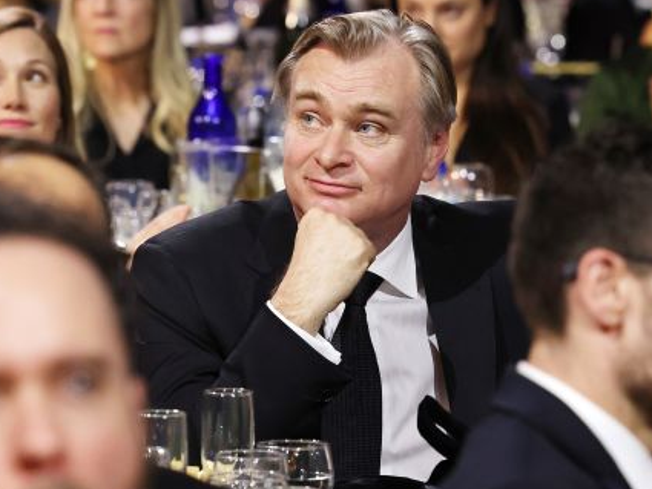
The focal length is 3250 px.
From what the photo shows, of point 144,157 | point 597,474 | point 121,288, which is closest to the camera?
point 121,288

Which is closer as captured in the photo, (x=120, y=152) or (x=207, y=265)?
(x=207, y=265)

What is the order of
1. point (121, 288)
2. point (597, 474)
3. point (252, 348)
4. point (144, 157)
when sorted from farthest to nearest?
1. point (144, 157)
2. point (252, 348)
3. point (597, 474)
4. point (121, 288)

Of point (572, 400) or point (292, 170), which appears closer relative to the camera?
point (572, 400)

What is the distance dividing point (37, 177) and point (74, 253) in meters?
1.15

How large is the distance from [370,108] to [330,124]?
84 millimetres

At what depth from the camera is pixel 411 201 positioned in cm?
628

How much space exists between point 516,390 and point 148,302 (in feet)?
8.07

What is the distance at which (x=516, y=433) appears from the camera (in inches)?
133

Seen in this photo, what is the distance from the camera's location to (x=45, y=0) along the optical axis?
1313 cm

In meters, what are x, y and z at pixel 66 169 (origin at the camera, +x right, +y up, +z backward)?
(-0.31, 0.09, -3.87)

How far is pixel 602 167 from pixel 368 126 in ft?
8.09

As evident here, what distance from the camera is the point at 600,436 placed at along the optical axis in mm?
3452

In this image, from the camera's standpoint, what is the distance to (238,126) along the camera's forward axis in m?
9.30

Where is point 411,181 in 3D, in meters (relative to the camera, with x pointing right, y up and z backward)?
(0.16, 0.12, -6.10)

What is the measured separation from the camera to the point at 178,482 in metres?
3.25

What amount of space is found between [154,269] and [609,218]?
7.94ft

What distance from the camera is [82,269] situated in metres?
2.57

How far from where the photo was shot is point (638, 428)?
354cm

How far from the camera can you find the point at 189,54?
13.3 meters

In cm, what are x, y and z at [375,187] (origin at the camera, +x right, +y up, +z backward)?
(9, 10, -599)

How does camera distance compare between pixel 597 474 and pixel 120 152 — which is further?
pixel 120 152

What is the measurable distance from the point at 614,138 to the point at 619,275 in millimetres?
231
